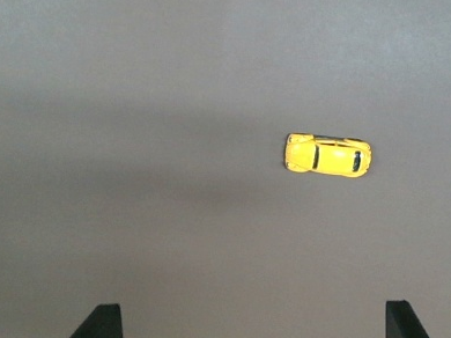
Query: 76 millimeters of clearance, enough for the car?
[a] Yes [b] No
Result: a
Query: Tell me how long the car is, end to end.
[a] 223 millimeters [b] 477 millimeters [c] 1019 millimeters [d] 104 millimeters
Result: d
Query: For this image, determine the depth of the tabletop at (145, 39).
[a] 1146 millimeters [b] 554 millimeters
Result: b
